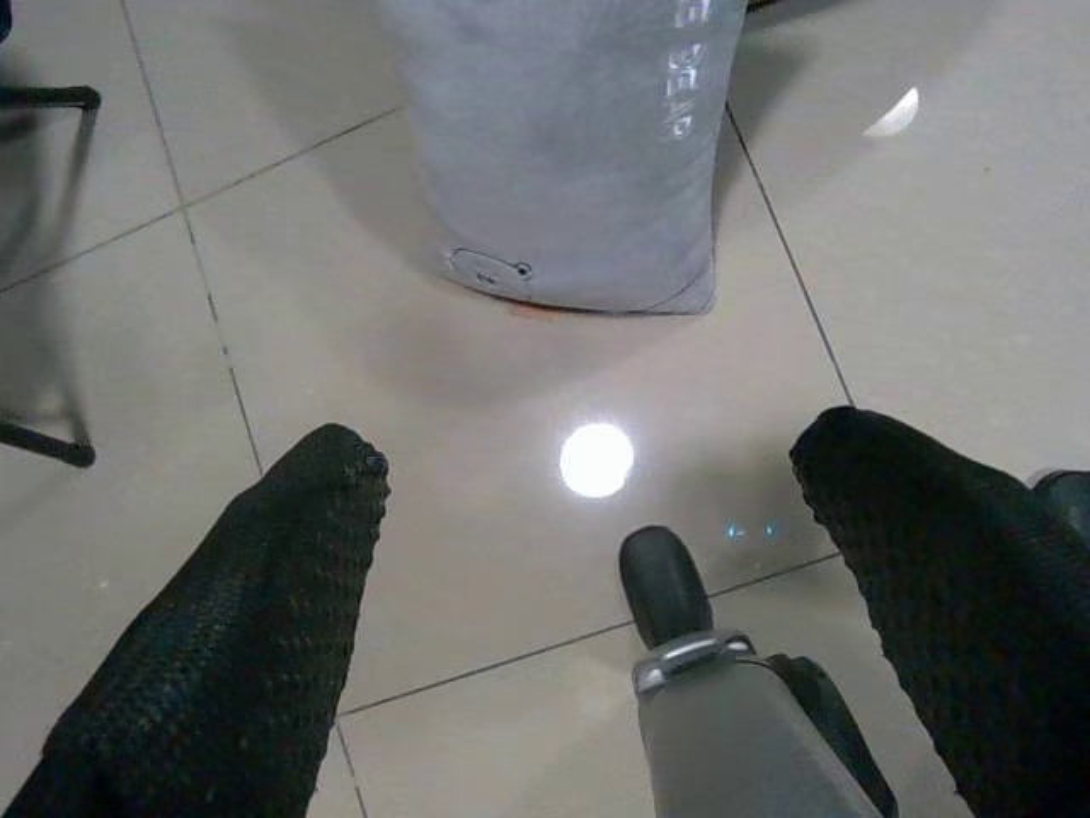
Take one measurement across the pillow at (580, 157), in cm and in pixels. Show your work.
Physical size ~ 22.7 cm
Edges: (419, 157), (716, 157)
Size in the image = 716 - 419 = 297 px
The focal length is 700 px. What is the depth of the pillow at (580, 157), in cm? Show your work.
Distance from the camera = focal length * physical size / size in the image = 700 * 22.7 / 297 = 53.5 cm
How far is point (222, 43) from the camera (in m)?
0.808
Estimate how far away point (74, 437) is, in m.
0.812
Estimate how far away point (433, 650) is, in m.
0.672
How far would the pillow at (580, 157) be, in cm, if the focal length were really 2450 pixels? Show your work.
Distance from the camera = focal length * physical size / size in the image = 2450 * 22.7 / 297 = 187.3 cm
